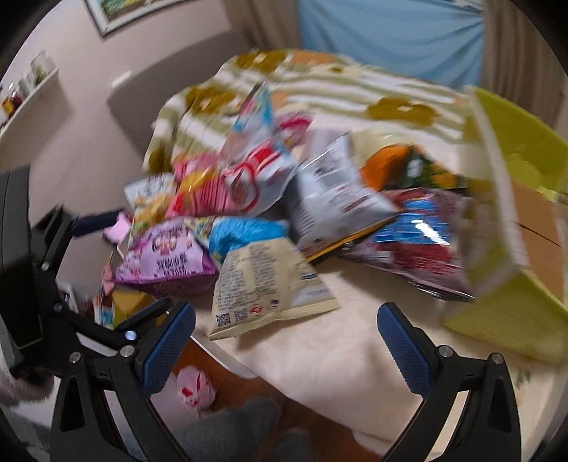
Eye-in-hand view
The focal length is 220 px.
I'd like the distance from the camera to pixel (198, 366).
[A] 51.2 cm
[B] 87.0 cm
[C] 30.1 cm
B
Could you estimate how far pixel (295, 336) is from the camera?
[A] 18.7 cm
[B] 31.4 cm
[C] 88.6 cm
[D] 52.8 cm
A
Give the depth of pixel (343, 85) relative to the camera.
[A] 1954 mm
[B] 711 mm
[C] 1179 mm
B
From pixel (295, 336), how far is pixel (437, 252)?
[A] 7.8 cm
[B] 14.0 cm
B
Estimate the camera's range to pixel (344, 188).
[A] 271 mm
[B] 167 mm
B
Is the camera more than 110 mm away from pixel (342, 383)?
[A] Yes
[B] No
A
